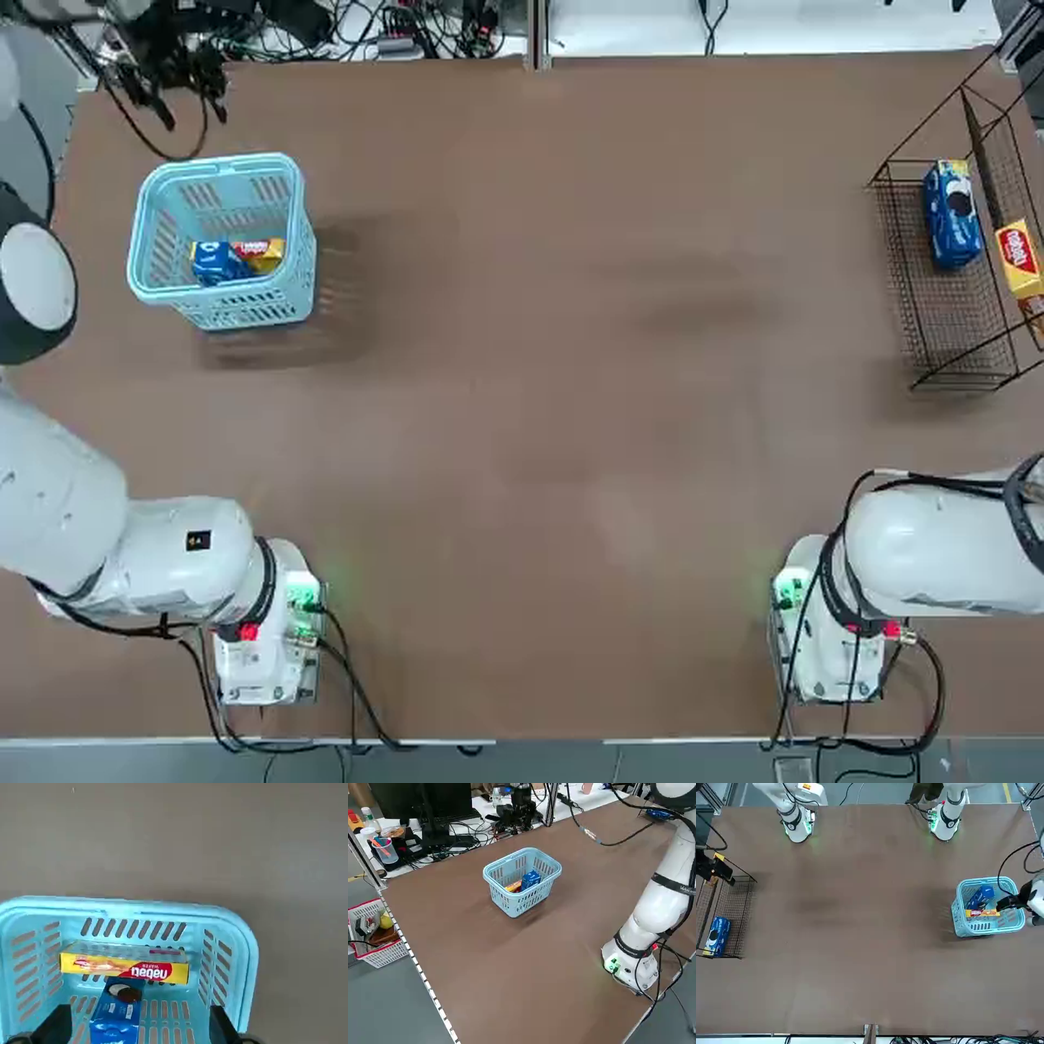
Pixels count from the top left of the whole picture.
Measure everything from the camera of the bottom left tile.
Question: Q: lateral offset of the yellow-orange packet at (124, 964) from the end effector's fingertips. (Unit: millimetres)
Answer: 40 to the left

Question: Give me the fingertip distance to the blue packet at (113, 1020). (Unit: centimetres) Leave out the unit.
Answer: 16.0

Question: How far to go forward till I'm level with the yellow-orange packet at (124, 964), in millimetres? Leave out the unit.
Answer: 198

